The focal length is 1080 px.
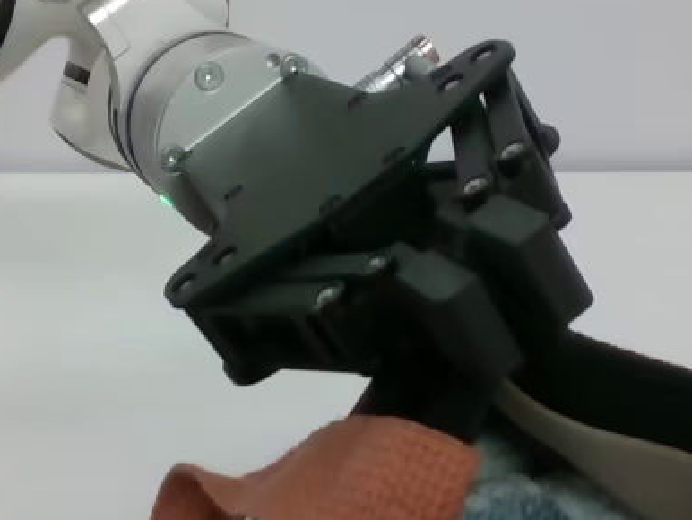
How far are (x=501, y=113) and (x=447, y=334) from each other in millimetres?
55

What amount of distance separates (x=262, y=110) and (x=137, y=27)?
2.40 inches

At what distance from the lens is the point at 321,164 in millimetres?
229

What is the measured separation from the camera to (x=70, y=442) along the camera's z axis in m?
0.57

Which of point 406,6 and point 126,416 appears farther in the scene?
point 406,6

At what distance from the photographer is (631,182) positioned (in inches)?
34.15

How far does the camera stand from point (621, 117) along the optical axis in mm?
864

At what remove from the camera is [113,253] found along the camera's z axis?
71.9cm

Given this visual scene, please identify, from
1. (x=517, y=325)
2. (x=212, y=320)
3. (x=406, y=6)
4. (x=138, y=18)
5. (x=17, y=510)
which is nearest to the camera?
(x=517, y=325)

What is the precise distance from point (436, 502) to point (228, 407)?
43.4cm

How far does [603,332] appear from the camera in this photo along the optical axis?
696 mm

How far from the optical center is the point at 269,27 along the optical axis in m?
0.78

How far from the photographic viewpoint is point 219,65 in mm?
289

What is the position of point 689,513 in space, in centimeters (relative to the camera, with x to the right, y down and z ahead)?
(7.6, 5.6, 24.3)

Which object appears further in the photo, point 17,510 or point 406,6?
point 406,6

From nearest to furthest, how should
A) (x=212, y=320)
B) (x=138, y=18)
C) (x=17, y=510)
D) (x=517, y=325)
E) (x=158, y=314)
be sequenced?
(x=517, y=325) < (x=212, y=320) < (x=138, y=18) < (x=17, y=510) < (x=158, y=314)

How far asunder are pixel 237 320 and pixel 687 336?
0.55 metres

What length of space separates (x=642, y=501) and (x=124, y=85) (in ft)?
0.60

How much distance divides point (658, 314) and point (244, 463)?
12.07 inches

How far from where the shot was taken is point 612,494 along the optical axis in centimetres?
24.8

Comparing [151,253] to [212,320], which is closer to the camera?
[212,320]

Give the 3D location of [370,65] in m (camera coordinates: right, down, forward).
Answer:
(0.018, -0.143, 0.805)

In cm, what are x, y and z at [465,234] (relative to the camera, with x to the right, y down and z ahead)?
(2.0, -0.4, 18.4)
